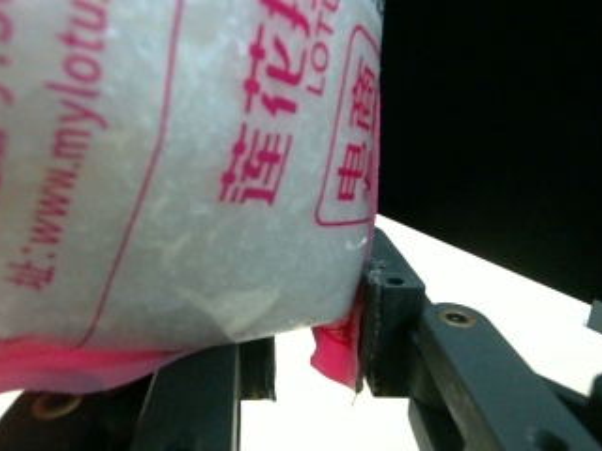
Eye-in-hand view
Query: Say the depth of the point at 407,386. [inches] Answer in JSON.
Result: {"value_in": 3.2}
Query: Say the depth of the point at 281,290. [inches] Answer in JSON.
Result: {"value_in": 2.6}
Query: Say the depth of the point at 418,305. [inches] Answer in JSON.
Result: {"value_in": 3.1}
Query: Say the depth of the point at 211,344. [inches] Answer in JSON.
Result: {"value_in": 2.5}
